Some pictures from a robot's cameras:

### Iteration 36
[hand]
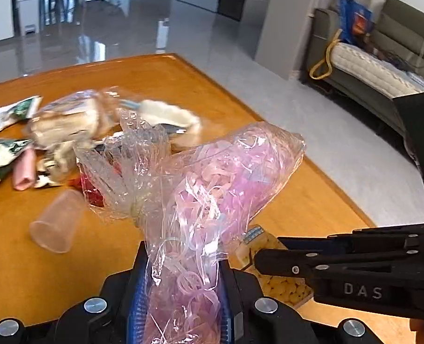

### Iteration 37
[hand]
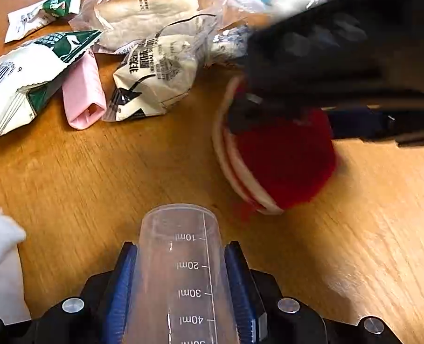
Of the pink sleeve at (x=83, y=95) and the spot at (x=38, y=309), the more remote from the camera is the pink sleeve at (x=83, y=95).
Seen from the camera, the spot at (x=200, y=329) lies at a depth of 8.0 cm.
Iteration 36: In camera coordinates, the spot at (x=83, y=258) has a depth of 23.5 cm.
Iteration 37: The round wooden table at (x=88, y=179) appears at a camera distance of 14.0 cm.
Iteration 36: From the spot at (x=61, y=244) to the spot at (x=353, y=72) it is 176.4 cm.
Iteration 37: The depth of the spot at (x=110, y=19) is 16.7 cm.
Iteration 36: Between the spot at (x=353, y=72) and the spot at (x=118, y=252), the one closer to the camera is the spot at (x=118, y=252).
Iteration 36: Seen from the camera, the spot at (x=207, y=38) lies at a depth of 236.6 cm.
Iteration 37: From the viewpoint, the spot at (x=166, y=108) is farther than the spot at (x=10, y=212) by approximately 5.2 cm.
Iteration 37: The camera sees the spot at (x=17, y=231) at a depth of 11.6 cm.
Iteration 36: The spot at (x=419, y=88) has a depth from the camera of 128.5 cm.
